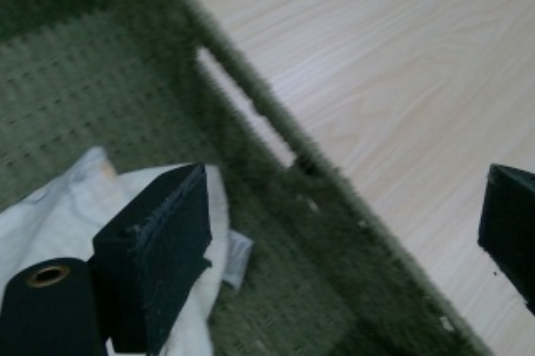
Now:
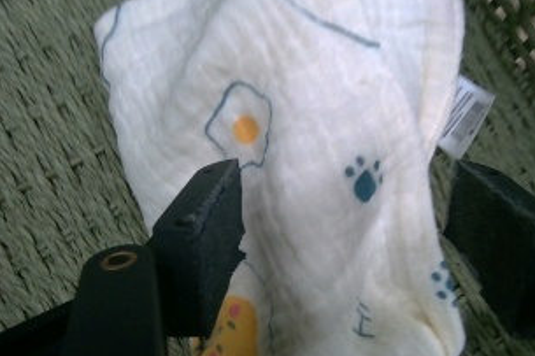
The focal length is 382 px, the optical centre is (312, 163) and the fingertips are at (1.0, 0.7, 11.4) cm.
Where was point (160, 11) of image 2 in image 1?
out of view
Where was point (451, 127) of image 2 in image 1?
[234, 267]
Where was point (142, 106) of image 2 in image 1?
out of view
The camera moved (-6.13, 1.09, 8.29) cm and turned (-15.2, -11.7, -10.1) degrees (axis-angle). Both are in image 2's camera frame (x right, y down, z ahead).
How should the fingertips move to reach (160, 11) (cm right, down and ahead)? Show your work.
In image 1: out of view, so can't triangulate
Depth ≈ 12.4 cm
Right of the camera = (x − centre x) × depth ÷ focal length = (160 − 312) × 12.4 ÷ 382 = -4.9 cm
Down from the camera = (y − centre y) × depth ÷ focal length = (11 − 163) × 12.4 ÷ 382 = -4.9 cm
From the fingertips = (right, down, depth) − fingertips = (-4.9, -4.9, 12.4) − (1.0, 0.7, 11.4) = (-5.9, -5.6, 1.0) cm
Would closing now pinch that exact spot? no
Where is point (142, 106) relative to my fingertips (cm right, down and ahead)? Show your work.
In image 1: out of view, so can't triangulate
Depth ≈ 12.3 cm
Right of the camera = (x − centre x) × depth ÷ focal length = (142 − 312) × 12.3 ÷ 382 = -5.5 cm
Down from the camera = (y − centre y) × depth ÷ focal length = (106 − 163) × 12.3 ÷ 382 = -1.8 cm
From the fingertips = (right, down, depth) − fingertips = (-5.5, -1.8, 12.3) − (1.0, 0.7, 11.4) = (-6.5, -2.5, 0.9) cm
Would closing now pinch that exact spot? no
